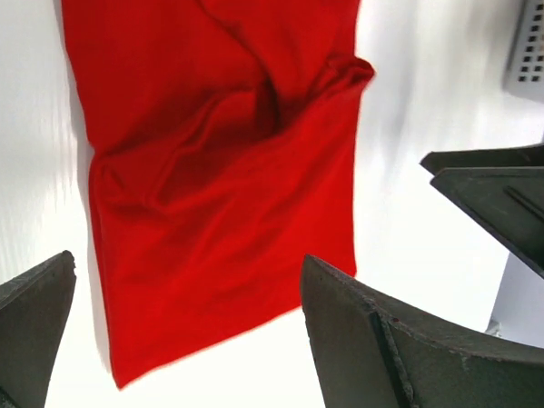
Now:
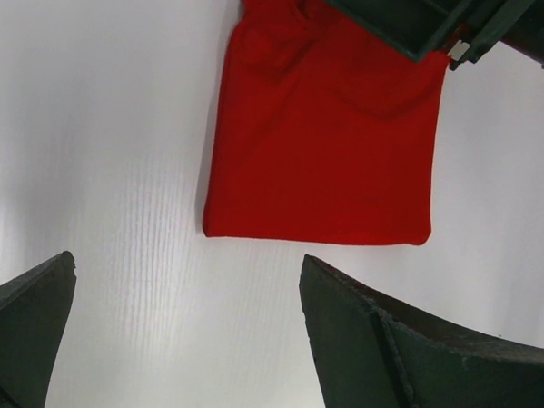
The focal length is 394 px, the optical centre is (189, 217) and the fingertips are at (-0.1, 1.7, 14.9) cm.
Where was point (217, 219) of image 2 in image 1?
[122, 361]
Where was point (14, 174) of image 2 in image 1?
out of view
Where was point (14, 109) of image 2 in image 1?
out of view
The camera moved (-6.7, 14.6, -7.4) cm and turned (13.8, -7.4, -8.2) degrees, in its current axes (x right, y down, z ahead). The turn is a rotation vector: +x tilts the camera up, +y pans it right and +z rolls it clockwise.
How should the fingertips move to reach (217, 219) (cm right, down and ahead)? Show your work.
Match in image 1: (122, 361)
Lens distortion: small
With the camera's turn undone = (122, 361) rotated by (-13.8, 7.4, 8.2) degrees = (139, 468)
Shift in y = 468 - 219 = 249 px
Pixels from centre = 468 - 217 = 251 px
Depth = (focal length * move down - pixels from centre * move ahead) / shift = (394 * 14.6 - 251 * (-7.4)) / 249 = (5752.4 - (-1857.4)) / 249 = 7609.8 / 249 = 30.6 cm
Right of the camera = (x - centre x) * depth / focal length = (217 - 189) * 30.6 / 394 = 2.2 cm
Down from the camera = (y - centre y) * depth / focal length = (219 - 217) * 30.6 / 394 = 0.2 cm
Offset = (right, down, depth) - fingertips = (2.2, 0.2, 30.6) - (-0.1, 1.7, 14.9) = (2.3, -1.5, 15.7) cm
Between the fingers? no
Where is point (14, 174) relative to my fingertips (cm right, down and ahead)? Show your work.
Match in image 1: out of view, so can't triangulate
Depth by eye ~ 26.0 cm
Right of the camera = (x - centre x) * depth / focal length = (14 - 189) * 26.0 / 394 = -11.5 cm
Down from the camera = (y - centre y) * depth / focal length = (174 - 217) * 26.0 / 394 = -2.8 cm
Offset = (right, down, depth) - fingertips = (-11.5, -2.8, 26.0) - (-0.1, 1.7, 14.9) = (-11.4, -4.5, 11.1) cm
Between the fingers? no
